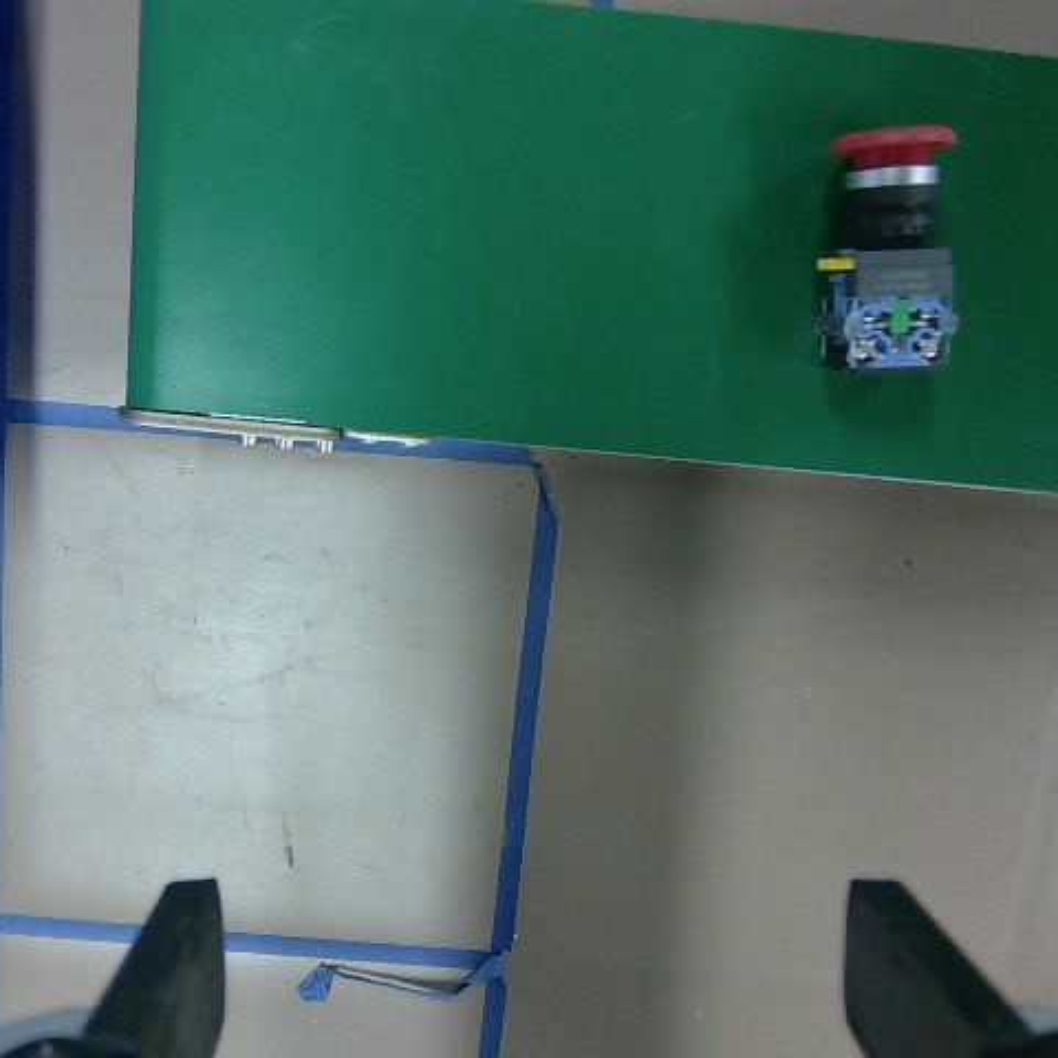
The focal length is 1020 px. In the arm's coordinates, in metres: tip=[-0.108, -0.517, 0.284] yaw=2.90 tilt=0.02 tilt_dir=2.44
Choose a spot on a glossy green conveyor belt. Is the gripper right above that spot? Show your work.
Glossy green conveyor belt: at (494, 221)
Going straight down, the gripper lands at: (486, 582)
Error right in the image ≈ 0.004 m
Error up in the image ≈ 0.142 m
Image right, in the arm's axes = (cos(yaw), sin(yaw)) = (cos(2.90), sin(2.90)) = (-0.971, 0.239)
Image up, in the arm's axes = (-sin(yaw), cos(yaw)) = (-0.239, -0.971)
Move = error right × image right + error up × image up = 0.004 × (-0.971, 0.239) + 0.142 × (-0.239, -0.971) = (-0.038, -0.137) m
Goal = tip + move = (-0.108, -0.517) + (-0.038, -0.137) = (-0.146, -0.654) m
Length of the move = √((-0.038)² + (-0.137)²) = 0.142 m
Lined up (within 0.02 m)? 0.142 ≥ 0.02, so no
